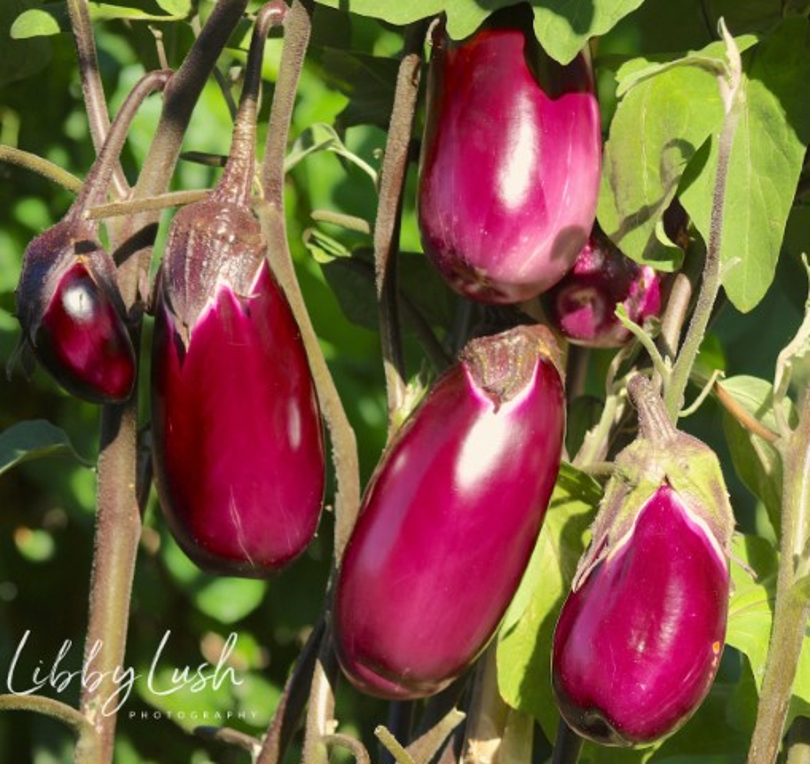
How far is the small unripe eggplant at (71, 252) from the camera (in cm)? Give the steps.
Opposite edges: (147, 73), (112, 402)
Actual size ≈ 11.6 cm
Size in pixels = √((147 − 112)² + (402 − 73)²) = 331 px
Focal length ≈ 3830 px
Depth = focal length × actual size ÷ size in pixels = 3830 × 11.6 ÷ 331 = 134.2 cm
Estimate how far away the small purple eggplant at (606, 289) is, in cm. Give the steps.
Opposite edges: (633, 260), (569, 342)
Actual size ≈ 3.8 cm
Size in pixels = √((633 − 569)² + (342 − 260)²) = 104 px
Depth = focal length × actual size ÷ size in pixels = 3830 × 3.8 ÷ 104 = 139.9 cm
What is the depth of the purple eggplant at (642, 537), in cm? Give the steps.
Opposite edges: (698, 439), (607, 746)
Actual size ≈ 10.8 cm
Size in pixels = √((698 − 607)² + (746 − 439)²) = 320 px
Depth = focal length × actual size ÷ size in pixels = 3830 × 10.8 ÷ 320 = 129.3 cm
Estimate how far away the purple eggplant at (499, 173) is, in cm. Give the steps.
Opposite edges: (527, 5), (499, 304)
Actual size ≈ 10.6 cm
Size in pixels = √((527 − 499)² + (304 − 5)²) = 300 px
Depth = focal length × actual size ÷ size in pixels = 3830 × 10.6 ÷ 300 = 135.3 cm
